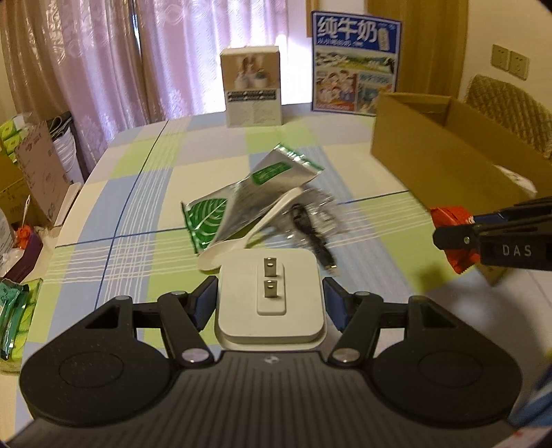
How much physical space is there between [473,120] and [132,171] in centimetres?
68.7

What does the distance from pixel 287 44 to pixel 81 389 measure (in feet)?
5.12

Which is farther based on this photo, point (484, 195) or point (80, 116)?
point (80, 116)

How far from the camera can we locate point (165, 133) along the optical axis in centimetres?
57.3

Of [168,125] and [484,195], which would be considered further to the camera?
[168,125]

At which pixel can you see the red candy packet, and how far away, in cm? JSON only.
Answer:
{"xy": [461, 260], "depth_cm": 15.7}

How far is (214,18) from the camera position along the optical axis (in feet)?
3.40

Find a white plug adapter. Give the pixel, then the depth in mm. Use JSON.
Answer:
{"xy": [269, 296], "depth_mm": 121}

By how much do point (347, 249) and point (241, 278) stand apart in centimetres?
19.7

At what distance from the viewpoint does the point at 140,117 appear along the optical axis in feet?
4.12

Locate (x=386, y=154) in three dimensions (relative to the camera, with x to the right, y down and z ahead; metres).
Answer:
(0.200, -0.112, 0.409)

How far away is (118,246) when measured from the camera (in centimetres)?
31.0

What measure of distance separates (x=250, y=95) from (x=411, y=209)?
0.40 metres

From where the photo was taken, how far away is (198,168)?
1.453ft

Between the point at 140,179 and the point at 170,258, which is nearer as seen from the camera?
the point at 170,258

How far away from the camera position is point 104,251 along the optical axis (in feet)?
1.00

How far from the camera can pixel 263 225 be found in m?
0.30

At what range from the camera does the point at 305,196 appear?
320 millimetres

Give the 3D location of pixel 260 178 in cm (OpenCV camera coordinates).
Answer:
(-1.4, -4.9, 30.8)
